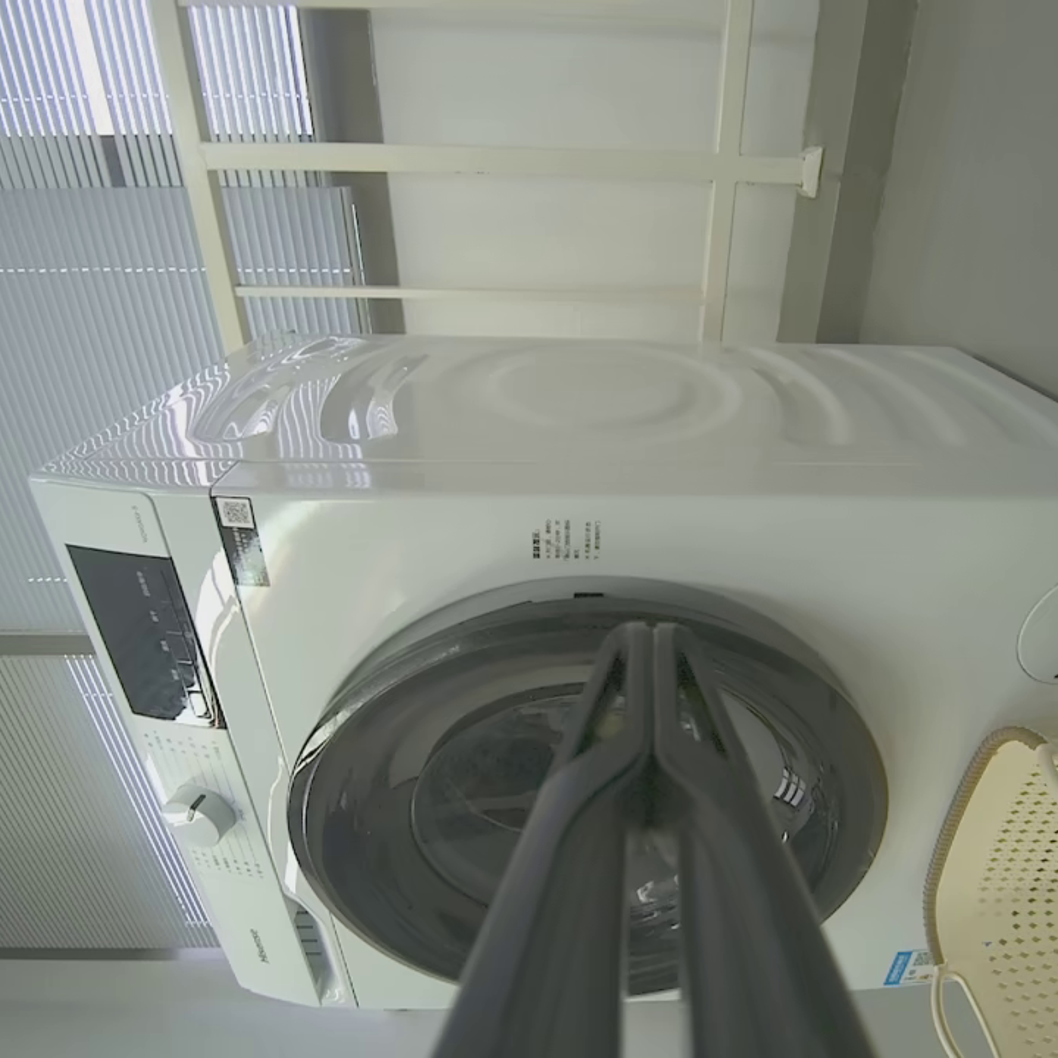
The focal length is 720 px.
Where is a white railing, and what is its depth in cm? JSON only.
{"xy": [719, 166], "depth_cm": 104.0}
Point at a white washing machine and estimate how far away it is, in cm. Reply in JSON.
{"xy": [366, 531], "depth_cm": 45.0}
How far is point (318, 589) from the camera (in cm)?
46.9
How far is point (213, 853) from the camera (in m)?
0.589
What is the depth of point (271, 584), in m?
0.467
